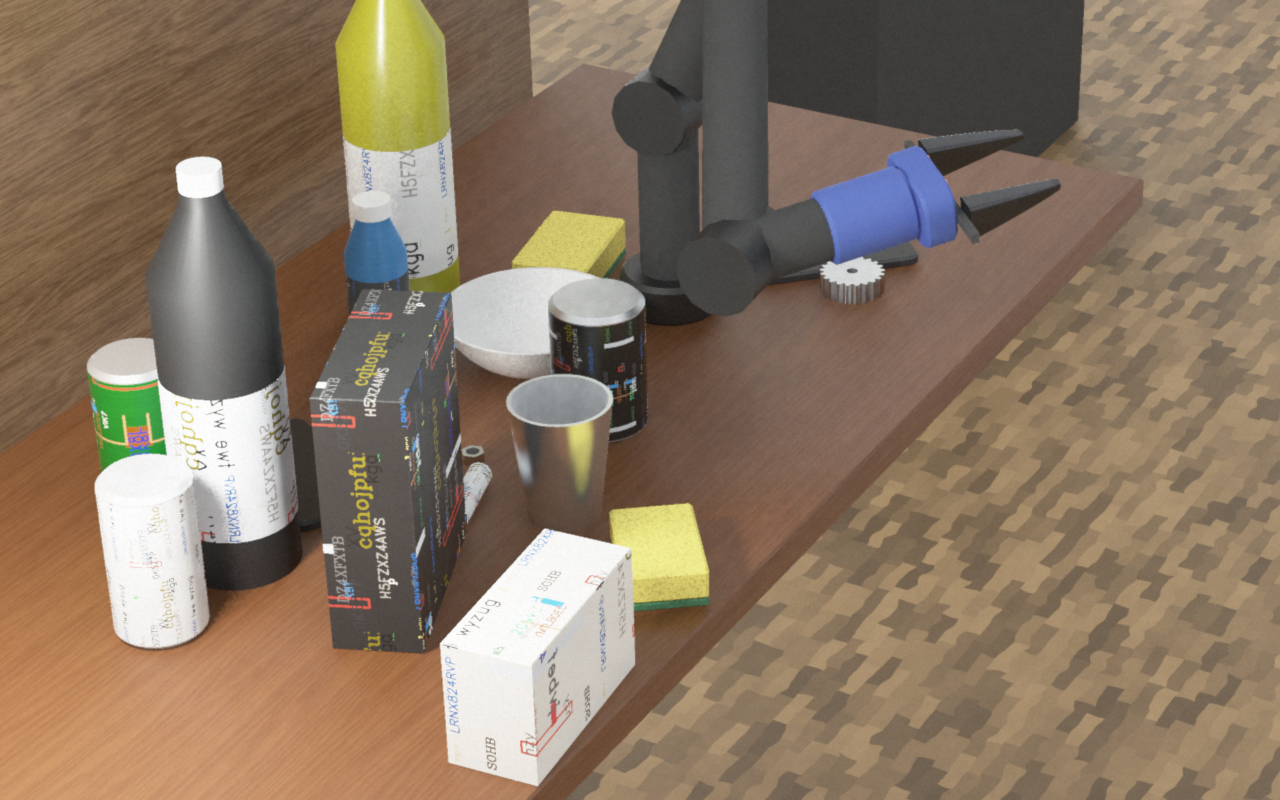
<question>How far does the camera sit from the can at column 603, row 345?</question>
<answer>217 cm</answer>
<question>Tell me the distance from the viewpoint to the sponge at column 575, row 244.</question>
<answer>244 cm</answer>
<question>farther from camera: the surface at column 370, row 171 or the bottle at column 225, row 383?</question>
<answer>the surface at column 370, row 171</answer>
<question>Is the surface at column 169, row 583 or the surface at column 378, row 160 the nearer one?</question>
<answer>the surface at column 169, row 583</answer>
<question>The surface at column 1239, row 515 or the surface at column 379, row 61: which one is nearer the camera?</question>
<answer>the surface at column 379, row 61</answer>
